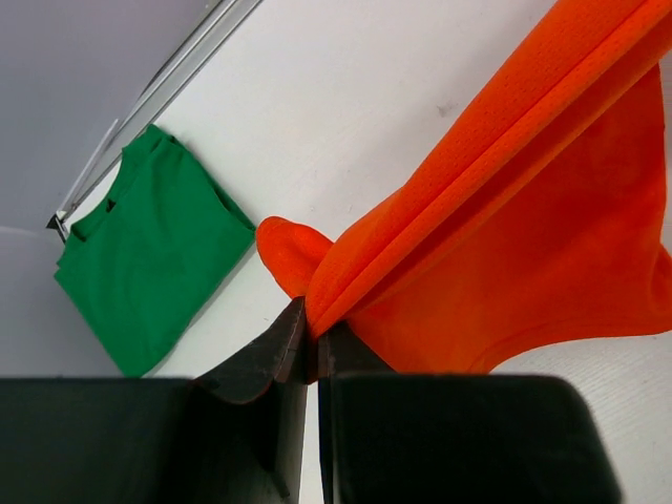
* **the green t-shirt near (148, 253) depth estimate:** 0.50 m
* **Euclidean the point at (191, 303)–the green t-shirt near (148, 253):** 0.09 m
* **the point at (440, 439) z distance from camera:** 0.03 m
* **the point at (188, 375) depth:** 0.50 m
